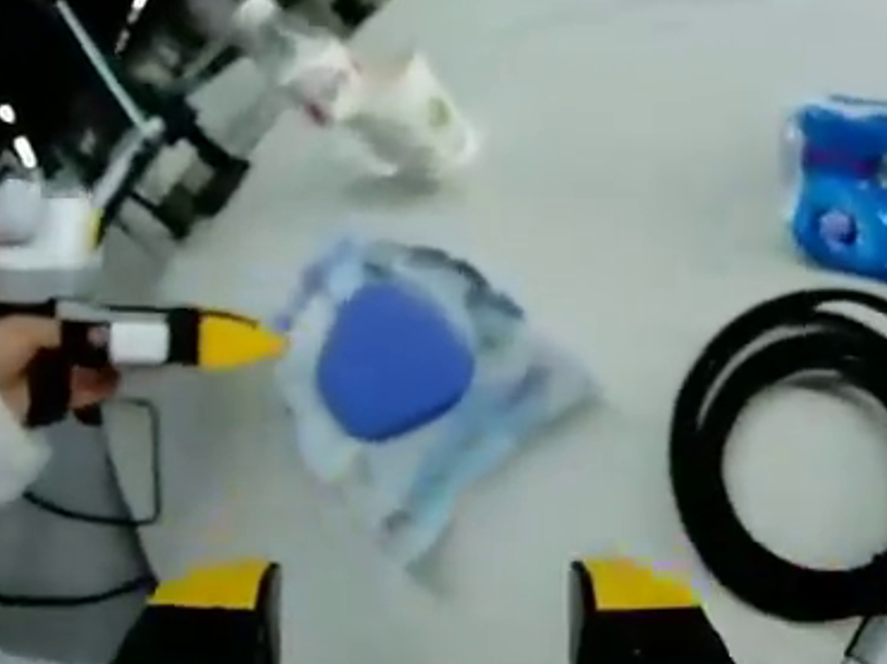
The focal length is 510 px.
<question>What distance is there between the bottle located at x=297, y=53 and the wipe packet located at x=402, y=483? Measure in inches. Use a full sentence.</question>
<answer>distance from the bottle located at x=297, y=53 to the wipe packet located at x=402, y=483 is roughly 11.0 in</answer>
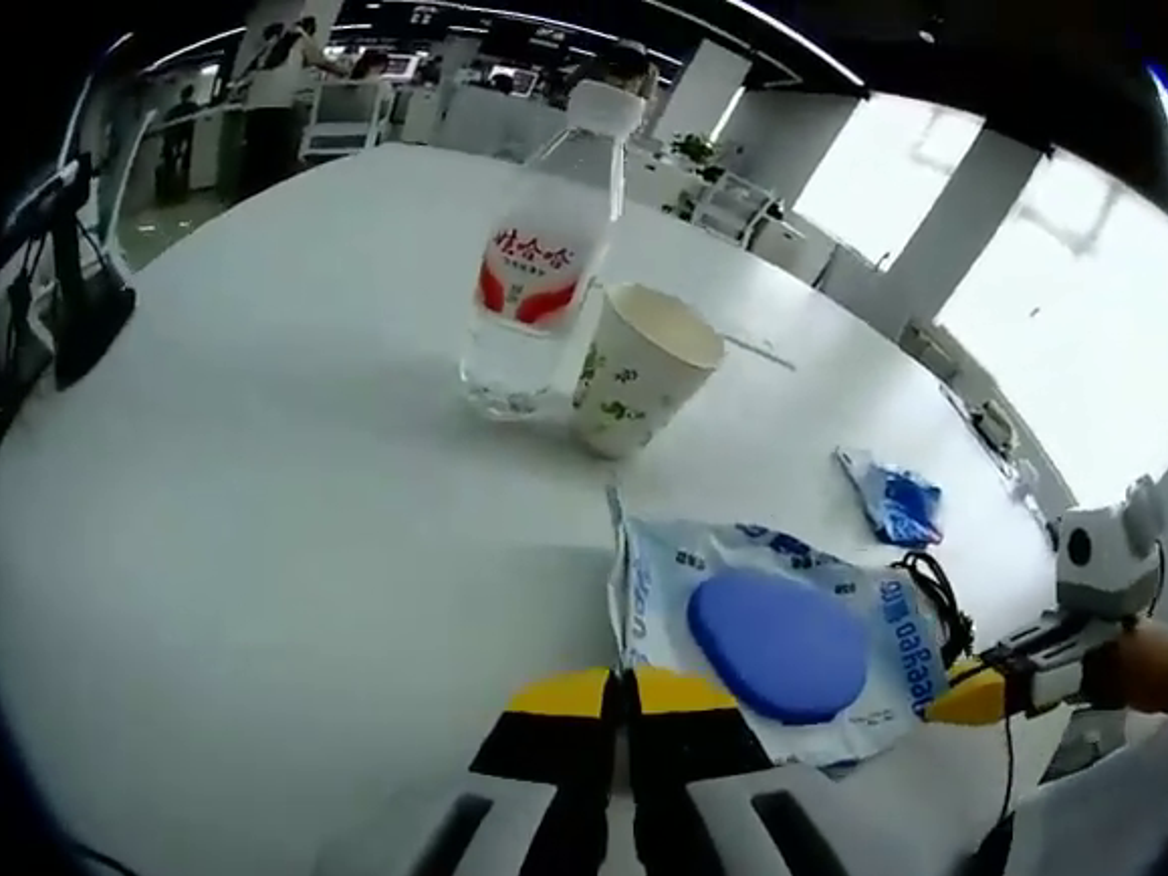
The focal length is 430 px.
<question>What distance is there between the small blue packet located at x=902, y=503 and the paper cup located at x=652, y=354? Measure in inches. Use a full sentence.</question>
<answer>distance from the small blue packet located at x=902, y=503 to the paper cup located at x=652, y=354 is roughly 12.8 in</answer>
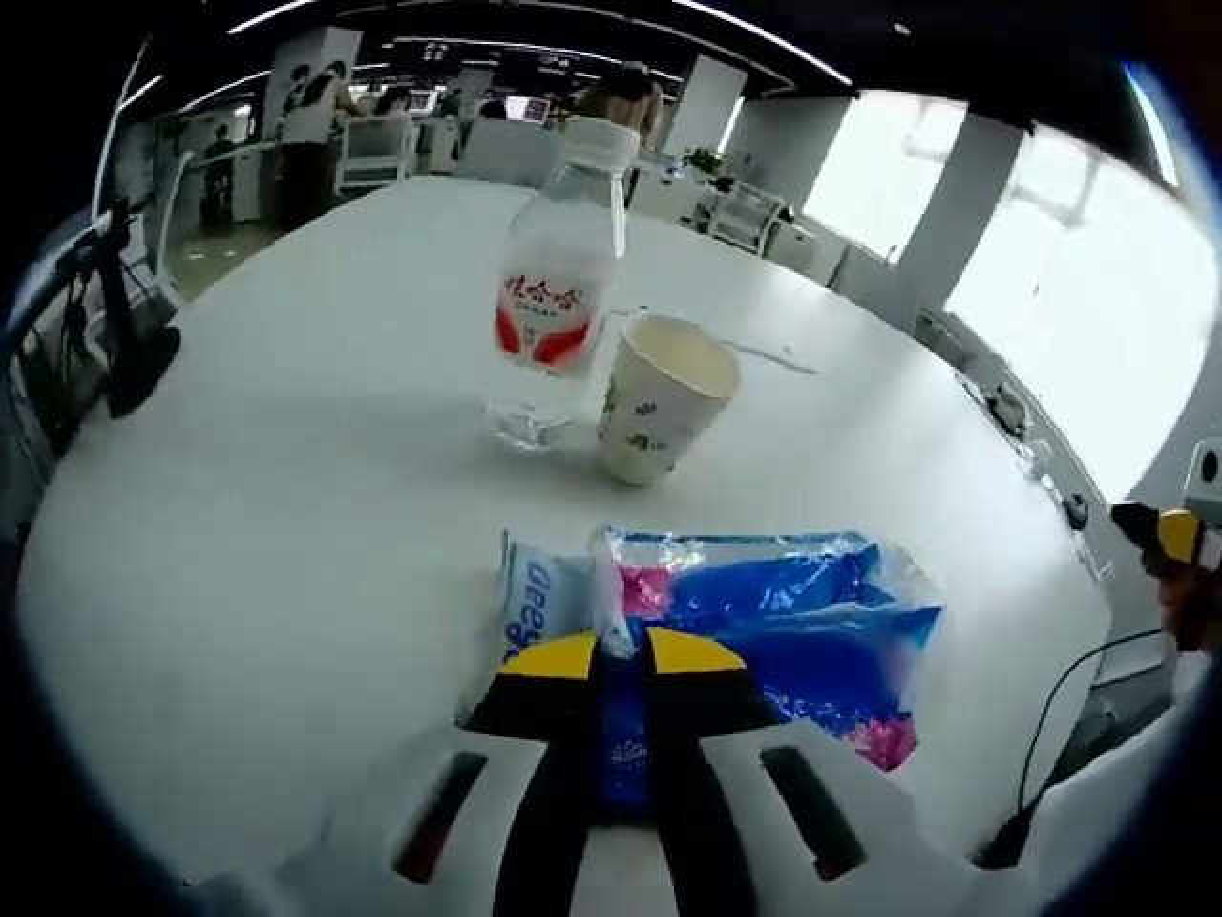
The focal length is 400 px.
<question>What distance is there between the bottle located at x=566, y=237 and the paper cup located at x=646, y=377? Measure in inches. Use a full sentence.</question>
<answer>distance from the bottle located at x=566, y=237 to the paper cup located at x=646, y=377 is roughly 2.8 in</answer>
